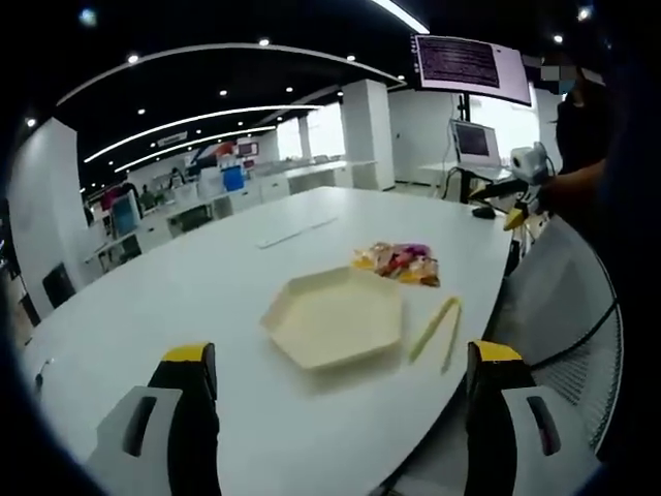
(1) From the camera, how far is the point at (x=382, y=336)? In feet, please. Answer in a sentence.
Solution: That's 0.9 feet.
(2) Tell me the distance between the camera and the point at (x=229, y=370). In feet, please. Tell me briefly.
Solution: Somewhere near 0.8 feet.
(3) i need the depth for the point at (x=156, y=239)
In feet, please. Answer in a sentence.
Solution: It's roughly 5.5 feet from the lens.
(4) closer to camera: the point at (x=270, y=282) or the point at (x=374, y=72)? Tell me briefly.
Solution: Looks like the point at (x=270, y=282).
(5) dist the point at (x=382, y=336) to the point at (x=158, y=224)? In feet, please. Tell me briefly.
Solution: 7.9 feet
